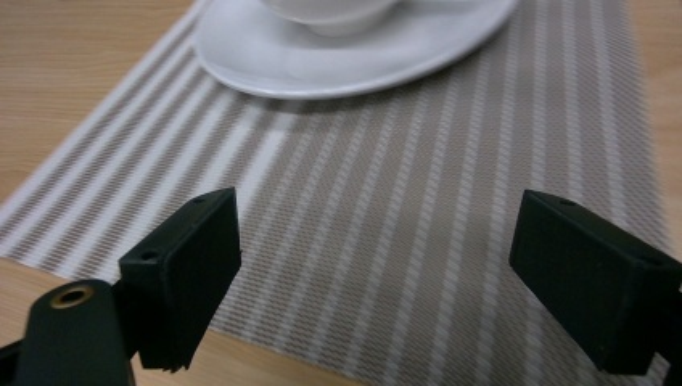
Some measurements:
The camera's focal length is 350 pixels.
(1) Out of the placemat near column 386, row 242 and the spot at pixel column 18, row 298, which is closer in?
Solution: the placemat near column 386, row 242
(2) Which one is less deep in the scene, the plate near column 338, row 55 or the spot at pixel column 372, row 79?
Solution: the spot at pixel column 372, row 79
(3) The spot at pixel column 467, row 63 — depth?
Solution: 17.7 centimetres
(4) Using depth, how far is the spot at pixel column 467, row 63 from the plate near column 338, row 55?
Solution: 7.1 centimetres
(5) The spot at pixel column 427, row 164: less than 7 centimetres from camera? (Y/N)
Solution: N
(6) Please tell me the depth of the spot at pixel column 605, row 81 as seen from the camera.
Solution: 15.2 centimetres
